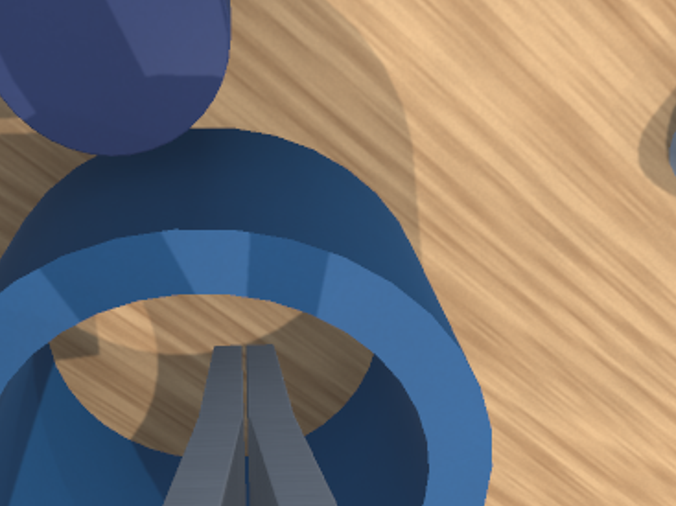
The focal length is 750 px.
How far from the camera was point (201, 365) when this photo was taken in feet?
0.568

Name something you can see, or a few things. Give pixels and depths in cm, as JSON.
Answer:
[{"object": "cylinder", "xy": [105, 23], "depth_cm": 11.2}]

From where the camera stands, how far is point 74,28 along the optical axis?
0.112 metres

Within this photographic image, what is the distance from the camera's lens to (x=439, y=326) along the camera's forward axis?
117mm

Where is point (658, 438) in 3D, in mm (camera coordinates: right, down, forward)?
(79, 46, 199)

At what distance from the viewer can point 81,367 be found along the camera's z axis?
0.555 feet

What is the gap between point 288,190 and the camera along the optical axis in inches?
4.91

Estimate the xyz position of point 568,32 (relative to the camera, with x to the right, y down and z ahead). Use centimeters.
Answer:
(4.4, -4.3, 14.8)

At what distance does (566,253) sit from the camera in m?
0.171

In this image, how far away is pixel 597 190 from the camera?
165mm

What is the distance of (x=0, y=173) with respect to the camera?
14.6 centimetres
